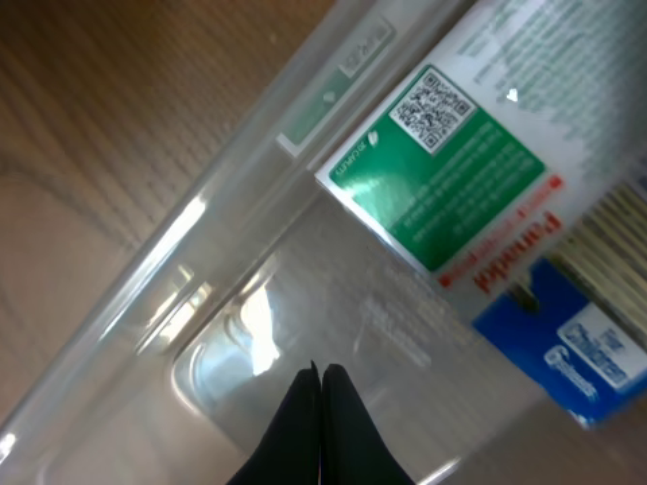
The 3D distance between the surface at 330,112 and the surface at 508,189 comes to 0.067 m.
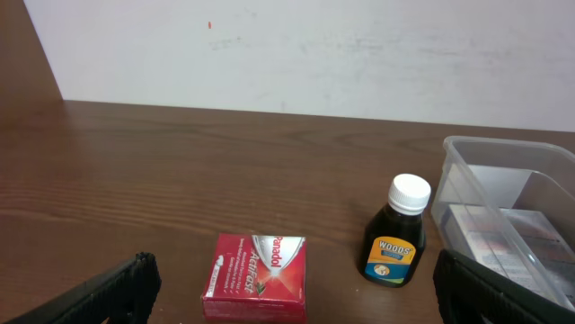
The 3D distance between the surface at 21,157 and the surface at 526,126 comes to 0.924 m.
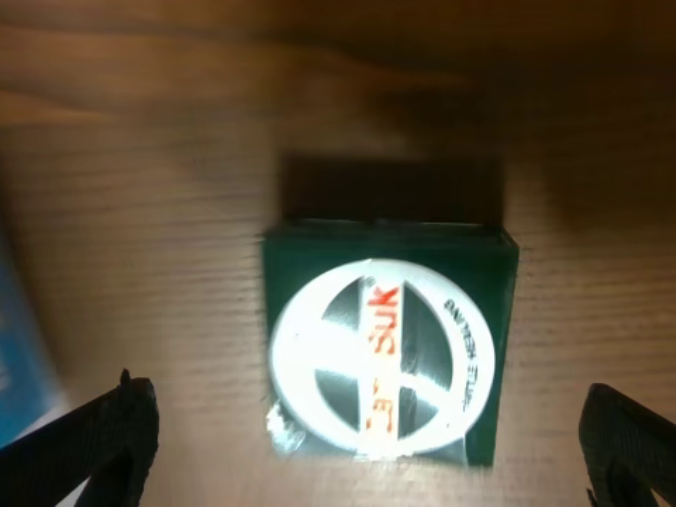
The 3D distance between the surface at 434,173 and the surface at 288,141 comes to 0.041 m.
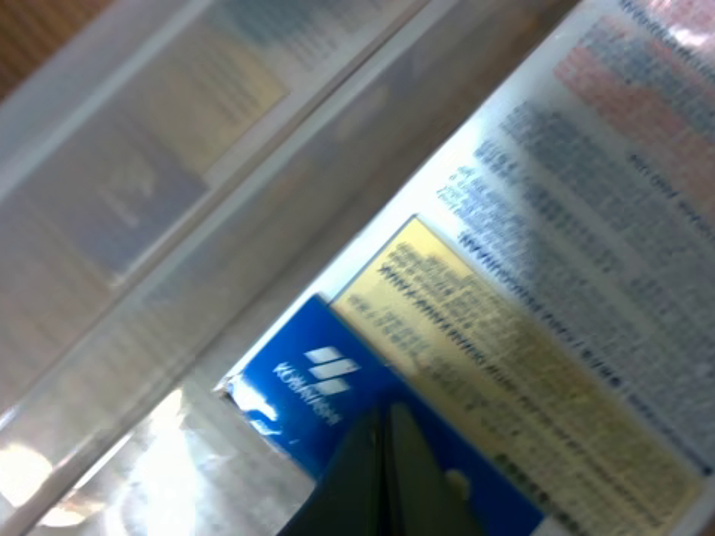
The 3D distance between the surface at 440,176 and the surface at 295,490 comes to 0.091 m.
